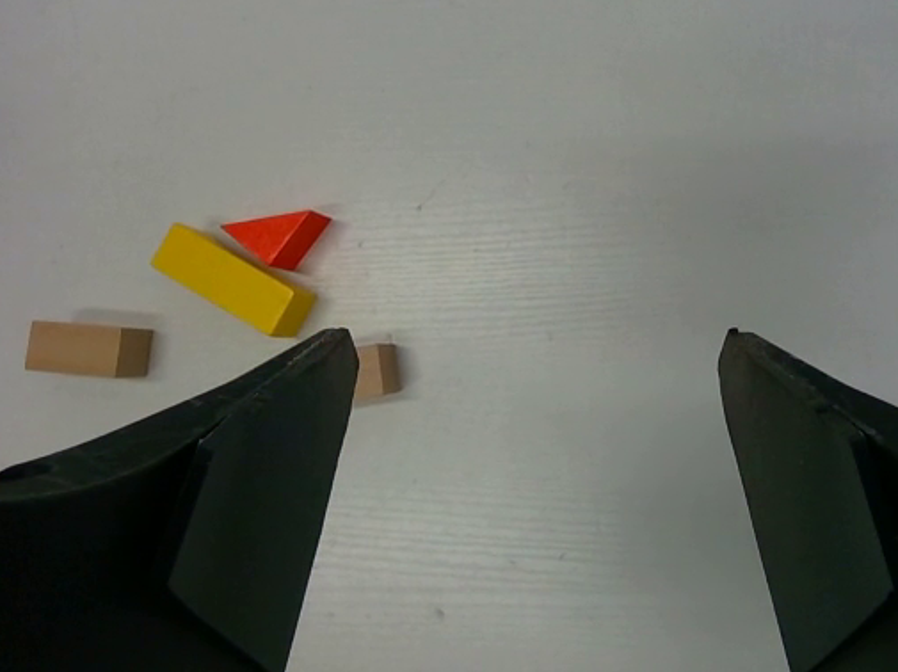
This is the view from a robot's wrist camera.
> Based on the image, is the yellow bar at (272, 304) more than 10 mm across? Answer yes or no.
Yes
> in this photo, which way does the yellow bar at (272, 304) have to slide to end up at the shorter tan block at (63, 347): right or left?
Left
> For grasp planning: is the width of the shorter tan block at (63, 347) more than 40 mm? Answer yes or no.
No
